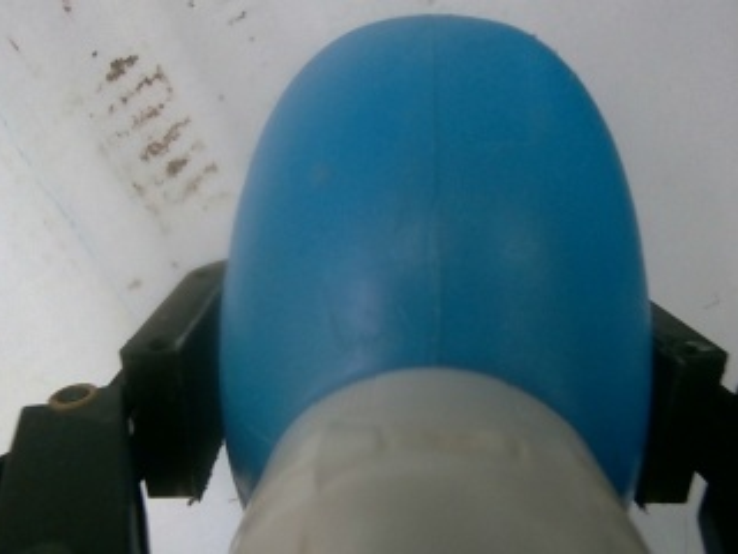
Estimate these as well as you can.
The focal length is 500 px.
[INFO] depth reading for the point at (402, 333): 7 centimeters.
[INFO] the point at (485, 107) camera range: 7 centimeters.
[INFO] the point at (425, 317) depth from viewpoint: 7 centimeters.
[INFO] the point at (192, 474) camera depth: 8 centimeters.
